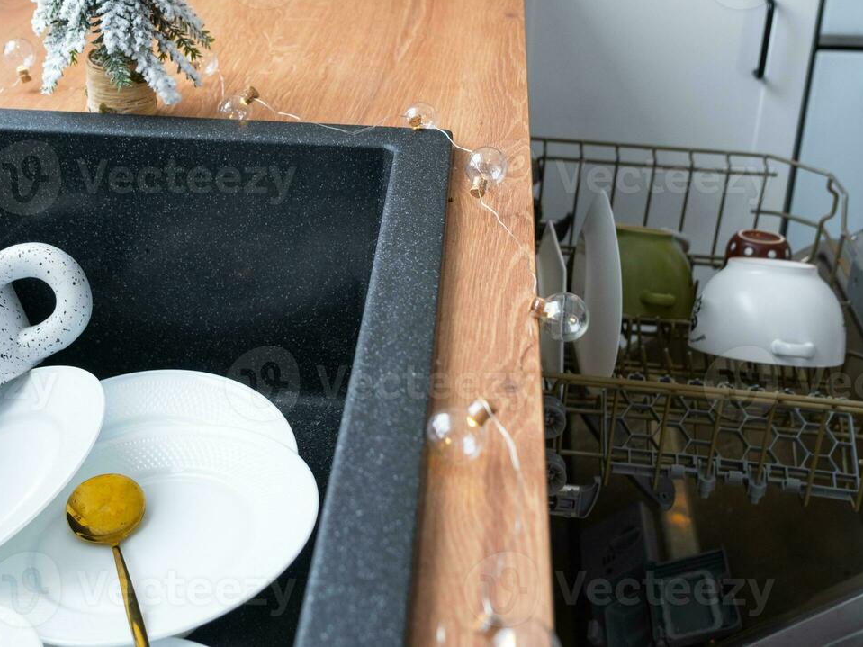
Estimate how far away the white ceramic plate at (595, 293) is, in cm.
96.9
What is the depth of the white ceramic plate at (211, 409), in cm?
82.3
